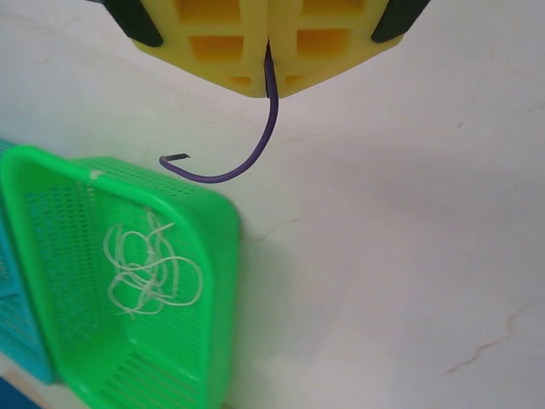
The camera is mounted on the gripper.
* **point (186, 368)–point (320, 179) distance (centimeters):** 36.3
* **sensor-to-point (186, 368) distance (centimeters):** 47.9
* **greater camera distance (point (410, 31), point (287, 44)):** point (410, 31)
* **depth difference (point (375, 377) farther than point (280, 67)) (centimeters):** 26.1
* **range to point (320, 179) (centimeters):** 28.3
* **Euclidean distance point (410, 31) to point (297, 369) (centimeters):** 34.9
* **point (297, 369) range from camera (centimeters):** 38.2
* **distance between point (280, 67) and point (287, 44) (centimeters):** 0.9
